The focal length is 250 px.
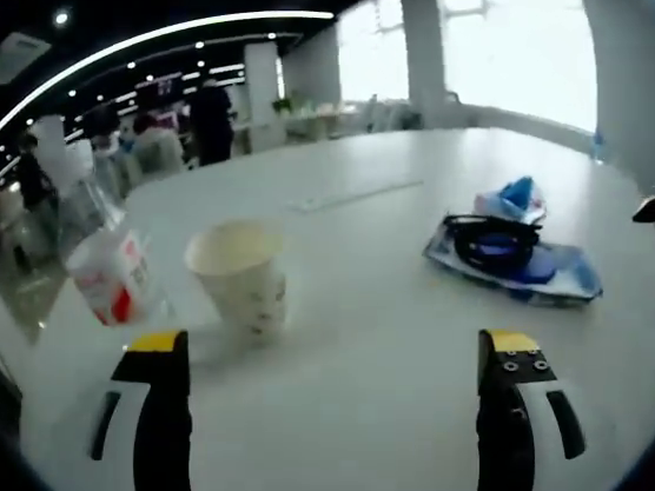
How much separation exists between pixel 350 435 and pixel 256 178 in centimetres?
56.7

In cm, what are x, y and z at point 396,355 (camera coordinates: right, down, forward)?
(4.9, 8.0, 16.4)

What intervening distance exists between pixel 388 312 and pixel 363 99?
414.6 cm

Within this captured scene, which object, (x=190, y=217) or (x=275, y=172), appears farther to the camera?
(x=275, y=172)

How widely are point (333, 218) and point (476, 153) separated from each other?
0.63m

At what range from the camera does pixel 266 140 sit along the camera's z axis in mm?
2812

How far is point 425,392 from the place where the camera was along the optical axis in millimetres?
134

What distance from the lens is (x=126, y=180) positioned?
1.96 meters

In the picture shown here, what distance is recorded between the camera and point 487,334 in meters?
0.09

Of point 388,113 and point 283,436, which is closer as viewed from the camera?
point 283,436

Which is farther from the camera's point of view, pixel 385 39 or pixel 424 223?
pixel 385 39

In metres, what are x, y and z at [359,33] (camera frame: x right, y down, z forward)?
(0.514, -3.372, 2.911)

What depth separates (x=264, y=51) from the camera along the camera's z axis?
4119 millimetres

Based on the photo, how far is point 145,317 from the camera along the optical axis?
0.13 meters

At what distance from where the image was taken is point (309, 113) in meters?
2.96

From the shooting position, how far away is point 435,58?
2053 mm

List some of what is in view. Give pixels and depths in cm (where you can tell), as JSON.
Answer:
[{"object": "patterned paper cup", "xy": [240, 290], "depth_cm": 14.6}, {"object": "white table", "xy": [368, 423], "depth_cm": 12.3}, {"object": "thin flat strip", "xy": [354, 194], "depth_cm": 42.3}, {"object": "clear bottle", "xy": [94, 260]}, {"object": "coiled black cable", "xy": [507, 253]}]

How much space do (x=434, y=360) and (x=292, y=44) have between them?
21.705 ft
